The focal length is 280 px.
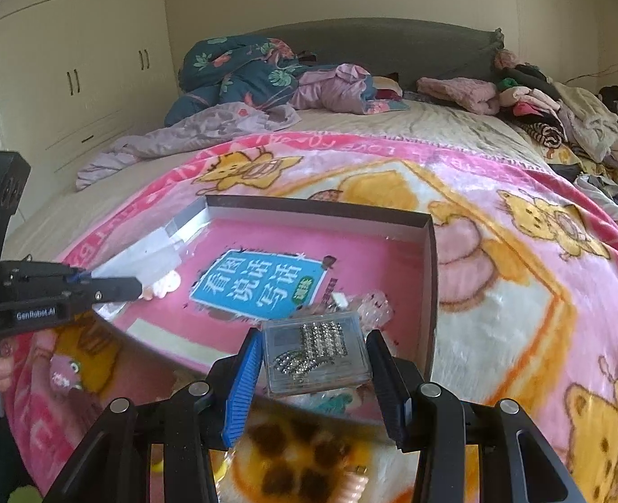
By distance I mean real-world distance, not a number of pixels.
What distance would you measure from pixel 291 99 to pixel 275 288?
115.5cm

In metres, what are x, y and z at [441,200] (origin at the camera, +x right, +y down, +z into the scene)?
(0.197, -0.079, 0.378)

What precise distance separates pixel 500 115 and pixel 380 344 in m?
1.70

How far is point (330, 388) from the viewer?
97mm

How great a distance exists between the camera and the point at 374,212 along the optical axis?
298mm

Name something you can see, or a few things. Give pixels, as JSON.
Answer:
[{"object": "clear rhinestone case", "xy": [317, 353]}]

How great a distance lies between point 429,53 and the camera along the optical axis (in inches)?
52.41

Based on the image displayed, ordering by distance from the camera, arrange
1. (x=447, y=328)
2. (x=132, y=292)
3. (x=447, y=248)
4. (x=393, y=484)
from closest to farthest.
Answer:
(x=393, y=484) → (x=132, y=292) → (x=447, y=328) → (x=447, y=248)

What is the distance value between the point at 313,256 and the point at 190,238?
172 mm

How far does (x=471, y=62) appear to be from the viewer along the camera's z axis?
4.067 ft

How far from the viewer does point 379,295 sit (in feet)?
0.68

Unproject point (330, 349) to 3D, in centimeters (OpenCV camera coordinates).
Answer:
(0.8, 3.8, 10.3)

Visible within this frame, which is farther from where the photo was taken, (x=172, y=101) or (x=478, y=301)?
(x=172, y=101)

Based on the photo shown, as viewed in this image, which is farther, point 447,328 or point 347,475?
point 447,328

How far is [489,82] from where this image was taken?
1143 mm

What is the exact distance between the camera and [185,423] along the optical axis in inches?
2.32

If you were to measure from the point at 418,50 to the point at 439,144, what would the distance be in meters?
1.35

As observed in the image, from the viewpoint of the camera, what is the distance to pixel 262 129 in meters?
0.85
